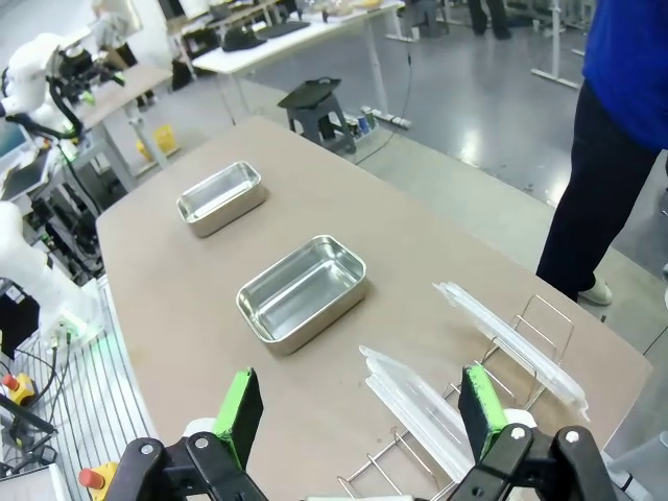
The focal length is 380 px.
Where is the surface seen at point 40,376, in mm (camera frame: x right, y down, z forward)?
(-831, 331, 805)

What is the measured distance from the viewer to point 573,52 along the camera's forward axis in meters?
2.778

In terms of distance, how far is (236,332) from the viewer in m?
0.592

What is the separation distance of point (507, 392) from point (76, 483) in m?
0.856

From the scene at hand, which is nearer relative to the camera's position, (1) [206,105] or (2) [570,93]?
(2) [570,93]

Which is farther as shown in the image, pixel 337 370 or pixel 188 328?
pixel 188 328

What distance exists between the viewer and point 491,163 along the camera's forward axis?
208.5 centimetres

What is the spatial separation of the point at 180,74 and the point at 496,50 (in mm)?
3967

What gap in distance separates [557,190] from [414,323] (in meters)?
1.769

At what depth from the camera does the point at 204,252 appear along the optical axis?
2.423 ft

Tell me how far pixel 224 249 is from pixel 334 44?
4.221m

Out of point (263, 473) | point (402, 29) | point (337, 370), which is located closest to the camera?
point (263, 473)

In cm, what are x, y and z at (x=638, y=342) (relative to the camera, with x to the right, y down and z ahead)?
(122.1, 33.5, 114.3)

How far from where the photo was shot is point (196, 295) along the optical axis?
0.666 meters

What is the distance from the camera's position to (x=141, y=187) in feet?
3.287

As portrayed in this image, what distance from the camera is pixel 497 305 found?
51.2 centimetres

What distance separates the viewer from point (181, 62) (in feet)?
14.244
